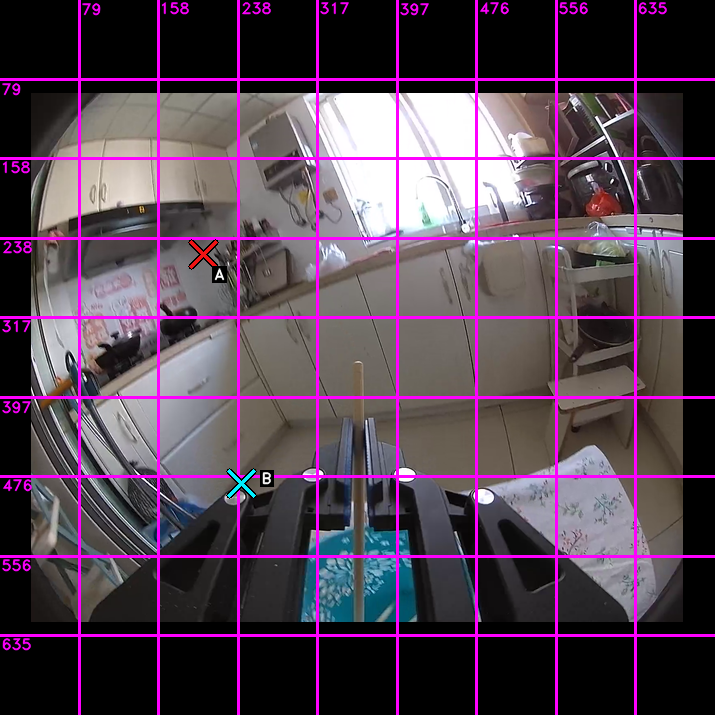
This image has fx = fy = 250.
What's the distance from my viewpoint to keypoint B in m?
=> 1.116
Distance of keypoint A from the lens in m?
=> 1.606
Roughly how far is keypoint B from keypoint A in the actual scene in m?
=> 1.726
